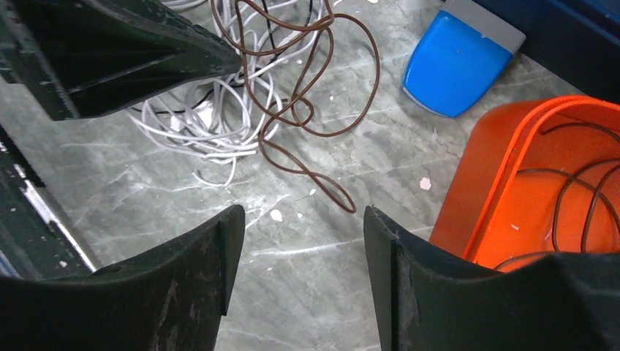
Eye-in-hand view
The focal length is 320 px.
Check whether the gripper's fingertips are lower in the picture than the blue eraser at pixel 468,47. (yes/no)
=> Yes.
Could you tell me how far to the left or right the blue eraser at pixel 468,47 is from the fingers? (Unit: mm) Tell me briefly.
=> 81 mm to the right or so.
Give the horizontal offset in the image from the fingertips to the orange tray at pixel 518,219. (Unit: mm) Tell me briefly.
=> Maybe 123 mm to the right.
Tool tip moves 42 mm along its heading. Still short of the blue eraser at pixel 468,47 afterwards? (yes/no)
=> yes
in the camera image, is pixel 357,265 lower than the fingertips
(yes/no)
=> Yes.
